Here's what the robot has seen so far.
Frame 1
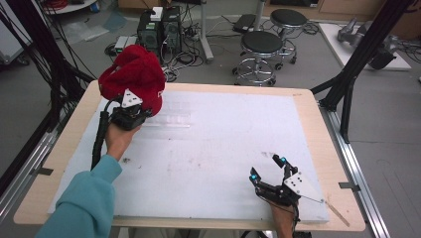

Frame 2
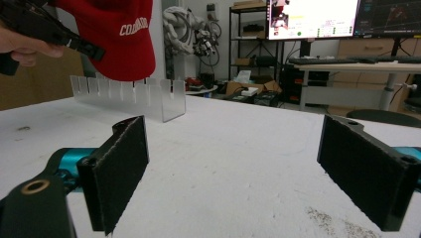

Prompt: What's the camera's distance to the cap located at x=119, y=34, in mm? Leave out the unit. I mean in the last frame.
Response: 364

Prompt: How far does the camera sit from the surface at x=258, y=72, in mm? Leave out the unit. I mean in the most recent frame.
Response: 3305

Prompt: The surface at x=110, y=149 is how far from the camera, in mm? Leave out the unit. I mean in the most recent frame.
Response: 70

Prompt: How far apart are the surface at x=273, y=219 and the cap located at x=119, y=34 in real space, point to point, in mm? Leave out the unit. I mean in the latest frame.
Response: 359

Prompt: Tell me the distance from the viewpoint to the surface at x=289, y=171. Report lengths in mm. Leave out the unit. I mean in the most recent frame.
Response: 241

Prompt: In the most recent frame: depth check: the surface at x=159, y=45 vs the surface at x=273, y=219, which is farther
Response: surface at x=159, y=45

